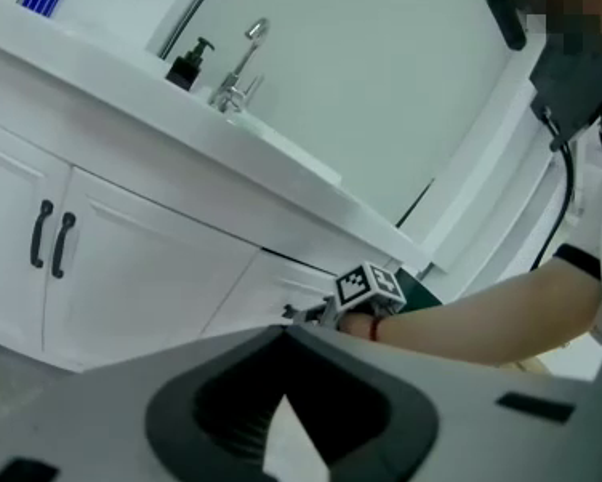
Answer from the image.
What depth would a depth sensor at the camera report for the surface at <335, 295>? Reply in plain English.
Answer: 366 millimeters.
What is the depth value of the surface at <391, 52>? Reply in plain English.
Answer: I'd estimate 861 millimeters.
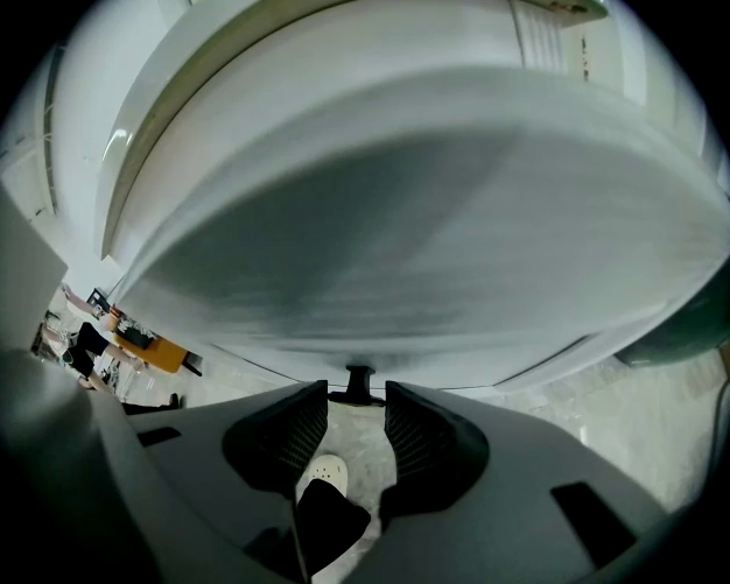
What depth would a depth sensor at the camera report for the surface at <342, 429>? Reply in plain English.
Answer: 493 millimeters.
What is the depth value of the surface at <232, 395>? Reply in plain English.
Answer: I'd estimate 645 millimeters.
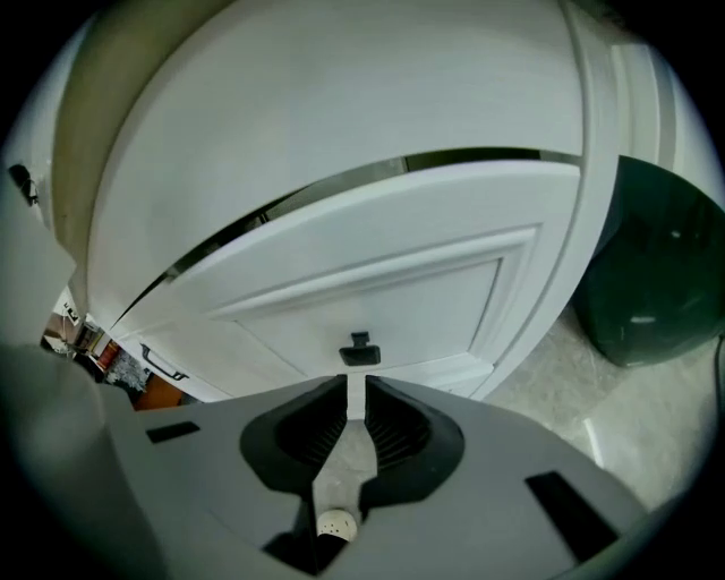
What depth would a depth sensor at the camera report for the surface at <211, 284>? Reply in plain English.
Answer: 85 millimeters.
What is the depth value of the surface at <411, 389>? Reply in plain English.
Answer: I'd estimate 87 millimeters.
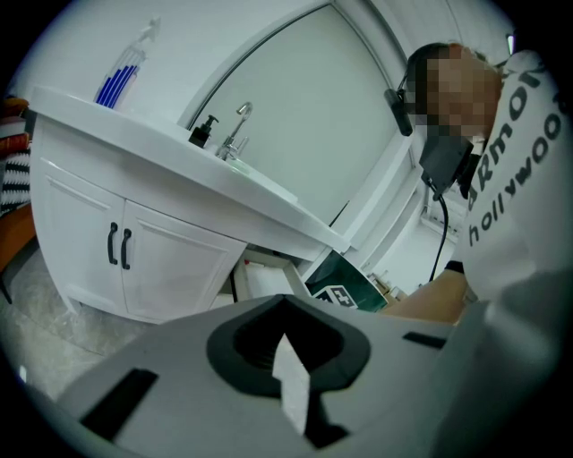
What depth would a depth sensor at the camera report for the surface at <348, 232>? Reply in plain English.
Answer: 1415 millimeters.
What is the depth value of the tap seen at <237, 130>? Reply in plain English.
Answer: I'd estimate 489 millimeters.
